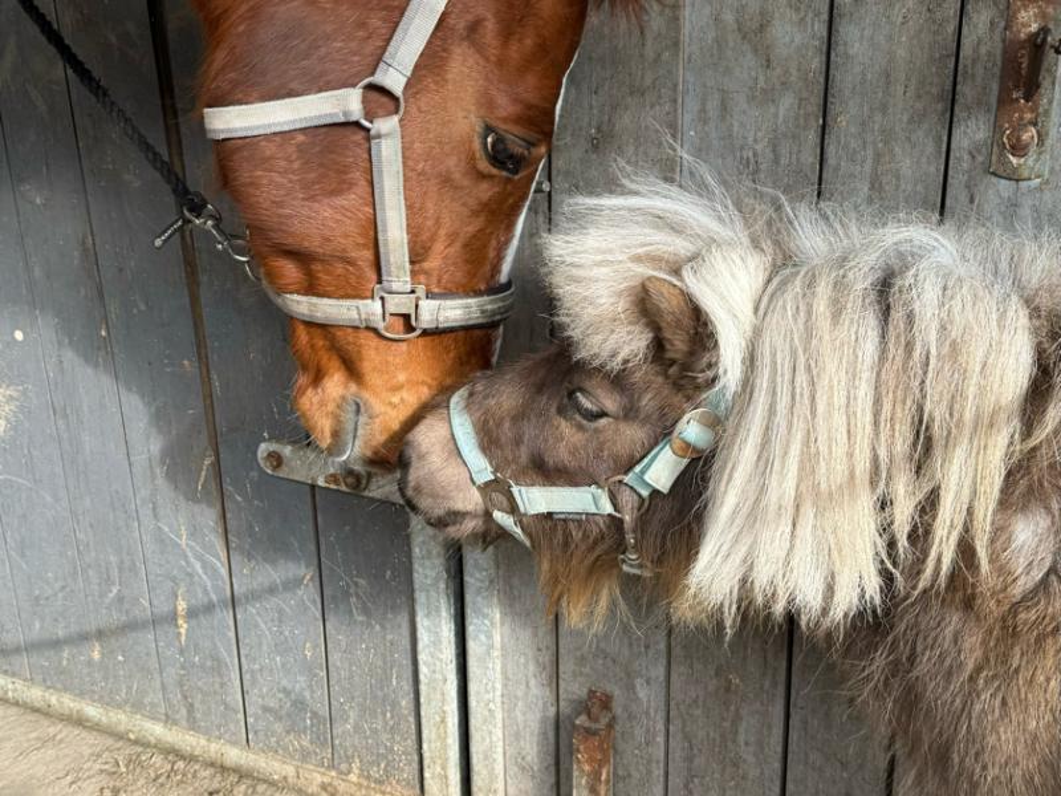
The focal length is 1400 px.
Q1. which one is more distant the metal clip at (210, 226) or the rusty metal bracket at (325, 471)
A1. The rusty metal bracket, I'd say.

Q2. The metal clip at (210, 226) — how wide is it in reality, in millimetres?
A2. Best guess: 33mm.

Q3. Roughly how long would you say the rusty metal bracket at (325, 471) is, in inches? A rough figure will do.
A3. Roughly 6in.

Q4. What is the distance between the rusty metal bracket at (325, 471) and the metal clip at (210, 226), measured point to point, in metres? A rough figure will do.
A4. 0.29m

